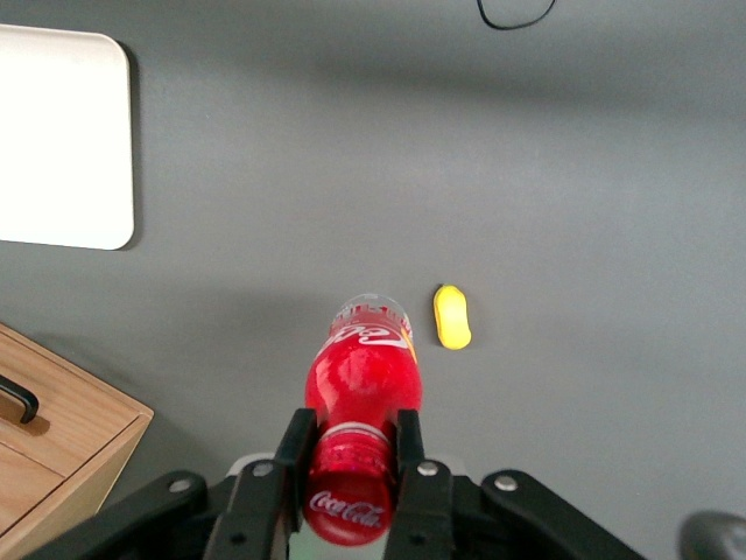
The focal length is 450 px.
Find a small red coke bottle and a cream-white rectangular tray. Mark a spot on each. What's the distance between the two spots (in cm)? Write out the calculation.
Small red coke bottle: at (359, 385), depth: about 15.5 cm
Cream-white rectangular tray: at (58, 140), depth: about 58.0 cm
Gap across the image: about 46.5 cm
Depth gap = 58.0 - 15.5 = 42.5 cm
Distance = sqrt(gap across the image^2 + depth gap^2) = sqrt(46.5^2 + 42.5^2) = 63.0 cm
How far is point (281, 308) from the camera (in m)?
0.624
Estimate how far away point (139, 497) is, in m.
0.098
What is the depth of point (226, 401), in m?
0.655
